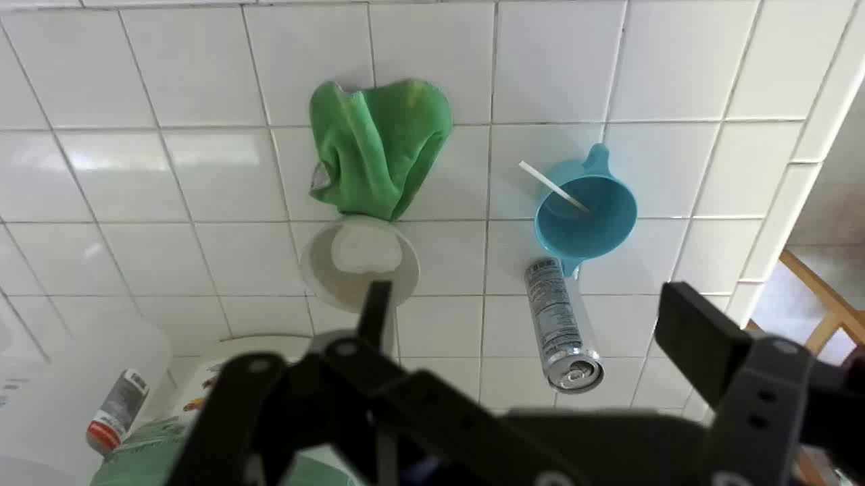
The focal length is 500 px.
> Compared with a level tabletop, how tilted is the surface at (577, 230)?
69°
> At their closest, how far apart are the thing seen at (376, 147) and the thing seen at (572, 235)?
0.104 m
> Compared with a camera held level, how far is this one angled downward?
55°
